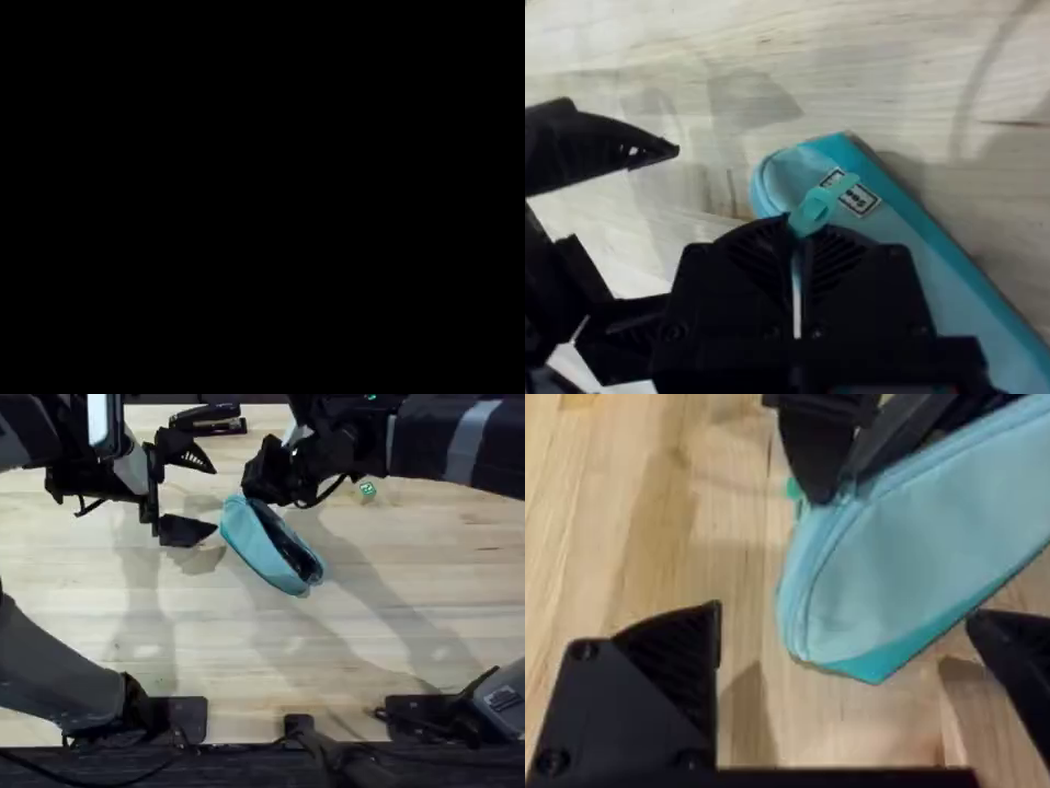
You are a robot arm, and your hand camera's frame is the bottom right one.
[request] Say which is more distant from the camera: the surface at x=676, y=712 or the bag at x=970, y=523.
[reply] the bag at x=970, y=523
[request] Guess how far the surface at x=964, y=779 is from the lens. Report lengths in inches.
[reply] 3.7 inches
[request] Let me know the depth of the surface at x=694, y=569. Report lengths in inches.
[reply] 13.4 inches
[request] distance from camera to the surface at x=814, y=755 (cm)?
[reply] 28.9 centimetres
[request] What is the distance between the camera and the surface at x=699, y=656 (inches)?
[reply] 5.6 inches
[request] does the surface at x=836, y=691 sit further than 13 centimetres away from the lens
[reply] yes
